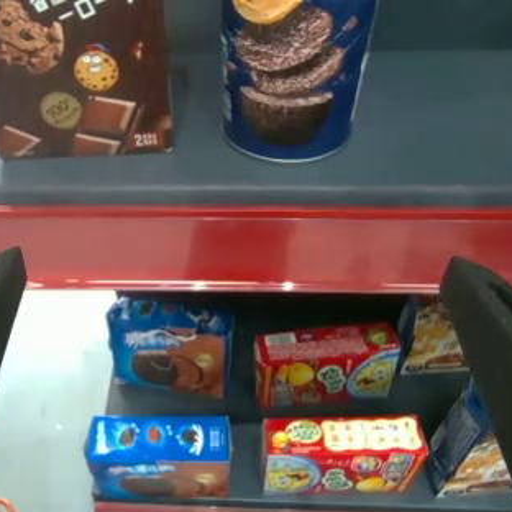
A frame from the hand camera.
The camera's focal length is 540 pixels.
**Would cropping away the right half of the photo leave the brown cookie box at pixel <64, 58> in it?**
Yes

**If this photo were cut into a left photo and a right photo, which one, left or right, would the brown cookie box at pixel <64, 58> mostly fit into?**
Left

